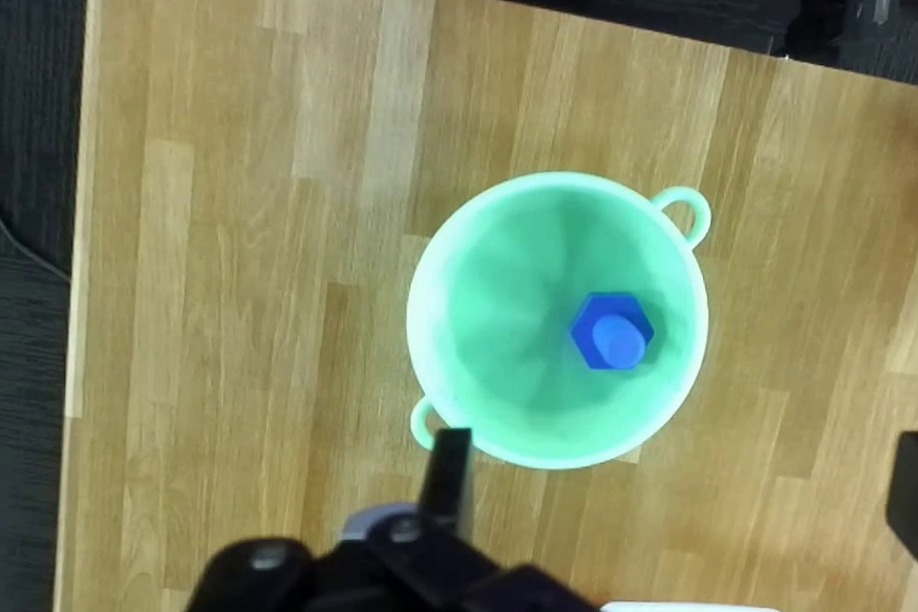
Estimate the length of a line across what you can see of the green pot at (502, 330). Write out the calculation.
Real size ~ 15.7 cm
Opposite edges: (406, 318), (707, 324)
Size in pixels = sqrt((707 - 406)**2 + (324 - 318)**2) = 301 px
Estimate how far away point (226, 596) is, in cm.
9.9
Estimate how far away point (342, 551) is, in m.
0.119
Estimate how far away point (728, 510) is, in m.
0.480
